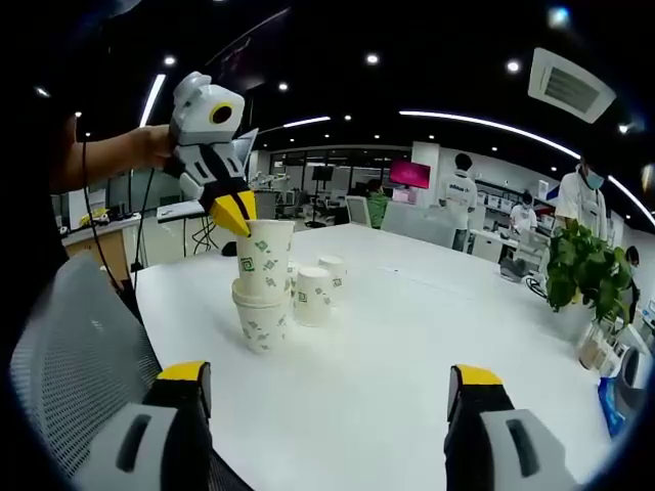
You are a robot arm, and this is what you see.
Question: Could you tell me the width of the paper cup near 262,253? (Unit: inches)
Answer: The paper cup near 262,253: about 2.2 inches.

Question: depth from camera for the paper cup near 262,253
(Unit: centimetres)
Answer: 21.3 centimetres from the camera.

